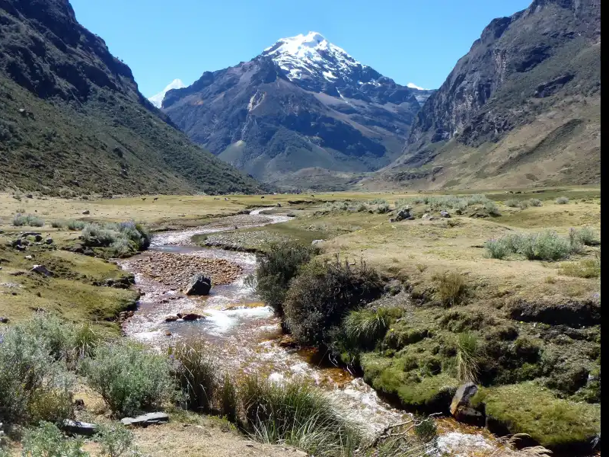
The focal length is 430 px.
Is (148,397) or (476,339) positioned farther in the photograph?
(476,339)

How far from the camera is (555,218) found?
2984cm

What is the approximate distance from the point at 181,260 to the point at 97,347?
2118cm

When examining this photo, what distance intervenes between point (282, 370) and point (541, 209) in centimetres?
2920

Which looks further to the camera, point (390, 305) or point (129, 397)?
point (390, 305)

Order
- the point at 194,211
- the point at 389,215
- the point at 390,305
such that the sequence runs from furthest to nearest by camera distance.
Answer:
the point at 194,211, the point at 389,215, the point at 390,305

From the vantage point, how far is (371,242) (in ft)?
73.3

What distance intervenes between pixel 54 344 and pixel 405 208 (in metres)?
32.9

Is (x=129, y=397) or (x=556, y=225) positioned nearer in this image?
(x=129, y=397)

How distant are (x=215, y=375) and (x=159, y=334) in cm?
682

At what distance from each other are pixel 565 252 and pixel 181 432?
593 inches

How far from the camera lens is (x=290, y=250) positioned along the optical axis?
61.1ft

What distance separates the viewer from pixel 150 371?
8.16 m

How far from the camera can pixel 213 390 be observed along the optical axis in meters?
9.02

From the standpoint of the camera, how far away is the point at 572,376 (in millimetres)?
9307

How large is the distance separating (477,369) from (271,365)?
5.69 metres

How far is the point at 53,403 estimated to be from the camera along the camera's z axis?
657 cm

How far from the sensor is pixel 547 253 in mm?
16035

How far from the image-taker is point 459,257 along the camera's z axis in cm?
1692

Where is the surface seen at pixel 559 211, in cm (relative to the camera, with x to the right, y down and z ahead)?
(1846, -123, 3174)

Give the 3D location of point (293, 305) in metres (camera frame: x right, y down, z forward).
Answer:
(-0.39, 2.69, 15.24)

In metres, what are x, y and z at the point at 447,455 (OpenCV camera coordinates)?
(2.64, 4.20, 8.09)

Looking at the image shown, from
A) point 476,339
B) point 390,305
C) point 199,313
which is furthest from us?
point 199,313
